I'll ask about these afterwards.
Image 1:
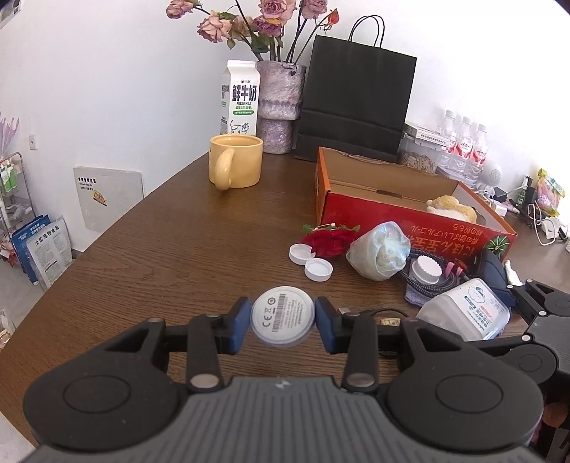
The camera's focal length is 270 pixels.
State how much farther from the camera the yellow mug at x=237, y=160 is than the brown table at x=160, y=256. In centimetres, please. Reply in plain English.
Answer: The front-to-back separation from the brown table at x=160, y=256 back to the yellow mug at x=237, y=160 is 14.1 cm.
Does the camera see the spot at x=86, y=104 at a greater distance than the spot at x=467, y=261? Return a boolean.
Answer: True
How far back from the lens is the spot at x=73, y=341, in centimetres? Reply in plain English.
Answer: From the viewpoint of this photo, the spot at x=73, y=341 is 16.6 cm away.
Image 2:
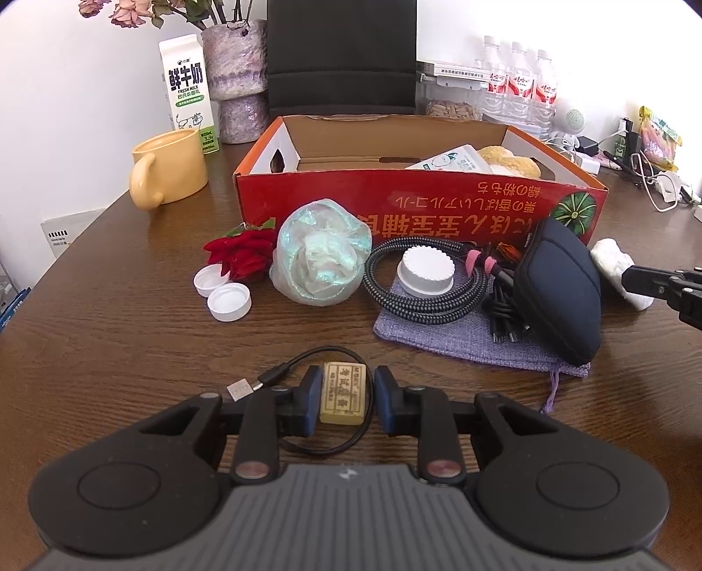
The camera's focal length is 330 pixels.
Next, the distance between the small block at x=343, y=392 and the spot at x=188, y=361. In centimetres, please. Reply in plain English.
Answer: The straight-line distance between the small block at x=343, y=392 and the spot at x=188, y=361 is 10.4 cm.
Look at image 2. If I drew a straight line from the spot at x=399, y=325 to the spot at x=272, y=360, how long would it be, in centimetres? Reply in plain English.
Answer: The distance of the spot at x=399, y=325 from the spot at x=272, y=360 is about 7.8 cm.
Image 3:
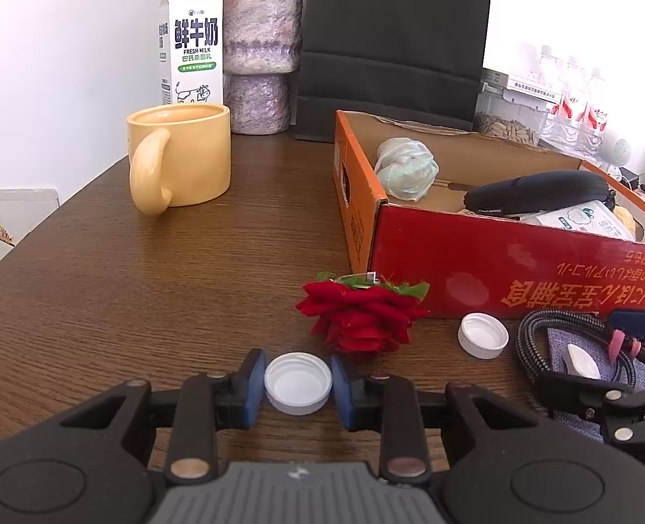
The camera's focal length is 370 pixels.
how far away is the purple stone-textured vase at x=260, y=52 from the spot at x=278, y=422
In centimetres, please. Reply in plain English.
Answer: The 3D distance between the spot at x=278, y=422 and the purple stone-textured vase at x=260, y=52 comes to 45.8 cm.
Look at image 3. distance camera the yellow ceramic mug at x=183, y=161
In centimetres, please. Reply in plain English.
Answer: As far as I can tell, the yellow ceramic mug at x=183, y=161 is 28.0 cm from the camera.
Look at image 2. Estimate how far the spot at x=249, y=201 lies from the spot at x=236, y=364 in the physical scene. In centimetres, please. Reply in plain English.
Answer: From the spot at x=236, y=364 to the spot at x=249, y=201 it is 11.9 cm.
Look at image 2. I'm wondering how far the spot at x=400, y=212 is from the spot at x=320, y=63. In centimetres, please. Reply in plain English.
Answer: A string stretched from the spot at x=320, y=63 to the spot at x=400, y=212 would measure 39.8 cm.
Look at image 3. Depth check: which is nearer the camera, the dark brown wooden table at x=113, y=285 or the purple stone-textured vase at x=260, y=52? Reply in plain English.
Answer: Of the dark brown wooden table at x=113, y=285 and the purple stone-textured vase at x=260, y=52, the shallower in depth is the dark brown wooden table.
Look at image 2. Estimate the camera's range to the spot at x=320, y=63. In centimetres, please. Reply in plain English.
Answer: The camera sees the spot at x=320, y=63 at a depth of 45.2 cm.
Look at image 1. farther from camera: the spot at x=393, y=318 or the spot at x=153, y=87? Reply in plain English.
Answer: Of the spot at x=393, y=318 and the spot at x=153, y=87, the more remote from the camera is the spot at x=153, y=87.
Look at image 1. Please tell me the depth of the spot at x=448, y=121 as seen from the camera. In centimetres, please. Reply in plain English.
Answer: Along the camera's viewing axis, the spot at x=448, y=121 is 60.2 cm out.
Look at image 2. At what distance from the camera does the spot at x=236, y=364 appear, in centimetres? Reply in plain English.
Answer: The distance between the lens and the spot at x=236, y=364 is 18.2 cm.
